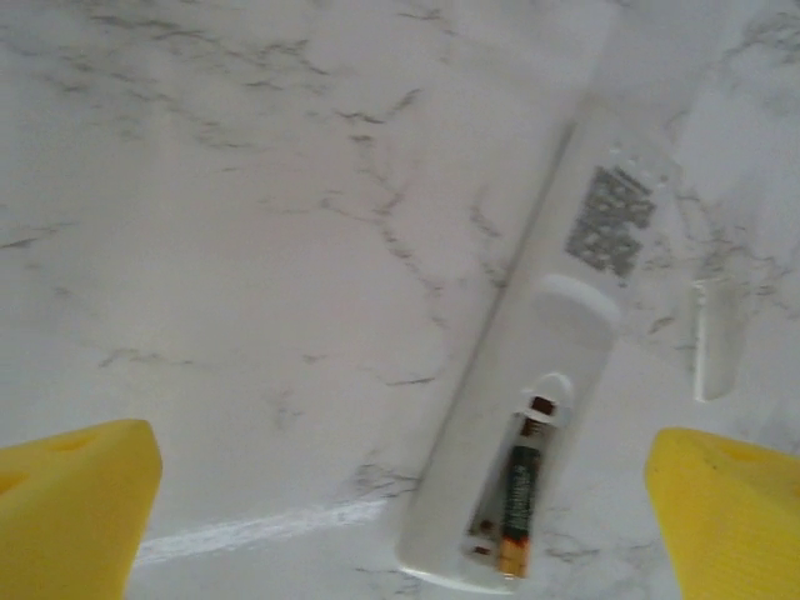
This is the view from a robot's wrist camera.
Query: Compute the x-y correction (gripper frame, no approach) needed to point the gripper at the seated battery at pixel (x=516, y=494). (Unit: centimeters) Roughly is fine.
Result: right: 4 cm; down: 7 cm
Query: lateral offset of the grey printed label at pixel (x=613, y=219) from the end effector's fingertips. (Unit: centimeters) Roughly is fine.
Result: right: 8 cm
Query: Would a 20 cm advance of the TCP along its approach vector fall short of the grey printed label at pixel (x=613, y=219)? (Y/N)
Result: N
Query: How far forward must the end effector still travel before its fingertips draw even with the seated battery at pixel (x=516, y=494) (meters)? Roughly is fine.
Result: 0.05 m
